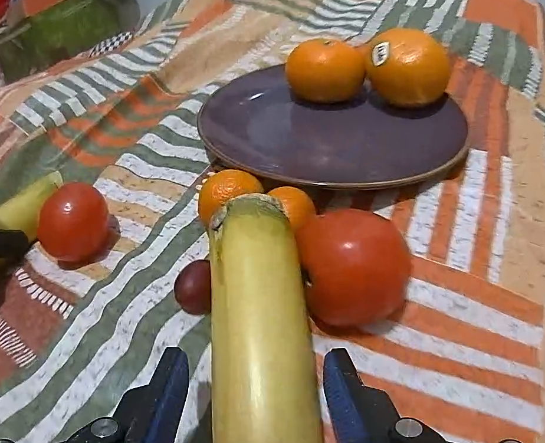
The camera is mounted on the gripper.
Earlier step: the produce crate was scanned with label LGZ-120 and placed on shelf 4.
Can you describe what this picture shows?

A gripper's dark fingers are around a long yellow-green object on a striped cloth, with tomatoes, a dark grape-like fruit and small orange fruits nearby and two orange fruits on a dark plate behind.

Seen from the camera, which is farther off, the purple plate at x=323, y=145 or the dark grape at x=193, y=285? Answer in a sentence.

That's the purple plate.

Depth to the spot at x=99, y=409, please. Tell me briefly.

Around 12.7 cm.

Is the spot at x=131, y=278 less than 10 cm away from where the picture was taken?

nope

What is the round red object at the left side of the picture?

A tomato.

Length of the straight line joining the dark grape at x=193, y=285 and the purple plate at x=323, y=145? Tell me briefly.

Looks like 13.5 cm.

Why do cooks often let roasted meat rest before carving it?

Resting helps the meat keep more of its juices when it is cut.

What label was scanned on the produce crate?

The produce crate's label was LGZ-120.

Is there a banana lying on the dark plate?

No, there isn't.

